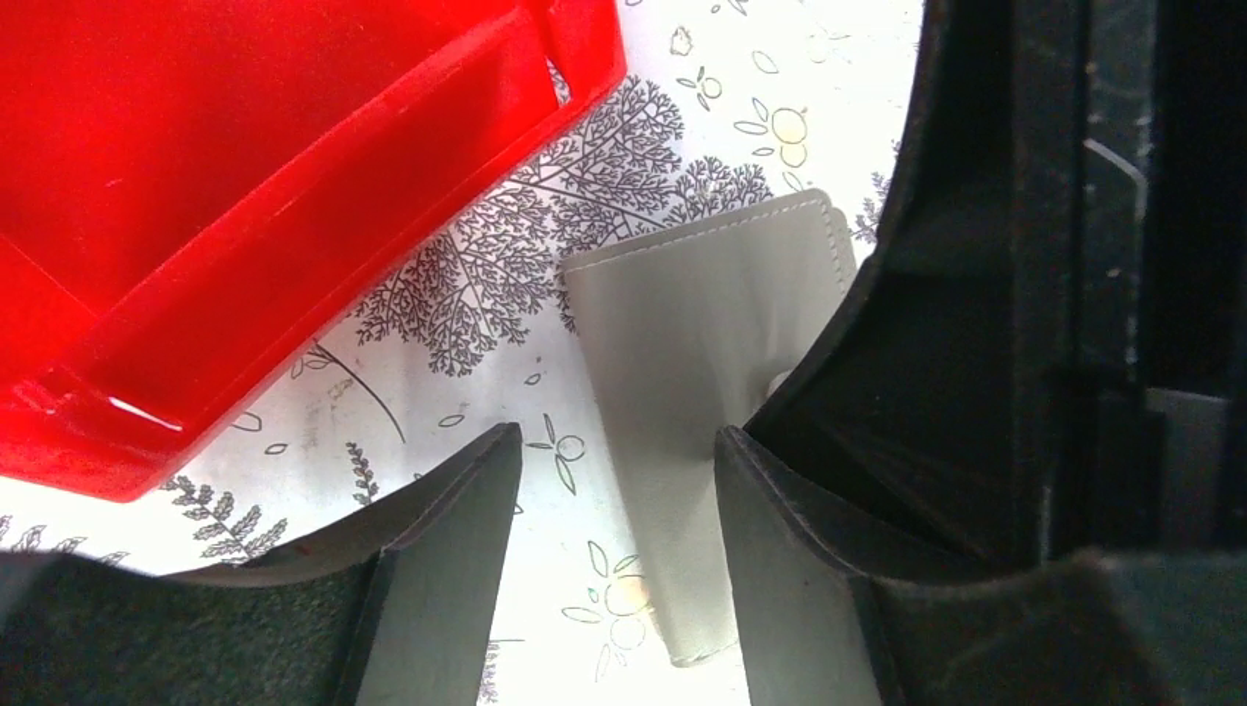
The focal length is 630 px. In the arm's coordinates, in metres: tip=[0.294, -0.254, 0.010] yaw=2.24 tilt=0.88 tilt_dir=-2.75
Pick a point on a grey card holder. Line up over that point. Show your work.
Grey card holder: at (708, 297)
Where the gripper would land: (605, 433)
Gap right in the picture ≈ 0.026 m
Gap up in the picture ≈ 0.034 m
Picture right, in the arm's axes = (cos(yaw), sin(yaw)) = (cos(2.24), sin(2.24)) = (-0.620, 0.784)
Picture up, in the arm's axes = (-sin(yaw), cos(yaw)) = (-0.784, -0.620)
Move = gap right × picture right + gap up × picture up = 0.026 × (-0.620, 0.784) + 0.034 × (-0.784, -0.620) = (-0.043, -0.001) m
Target = tip + move = (0.294, -0.254) + (-0.043, -0.001) = (0.251, -0.255) m
Distance to move = √((-0.043)² + (-0.001)²) = 0.043 m
Lined up before moving (within 0.02 m)? 0.043 ≥ 0.02, so no
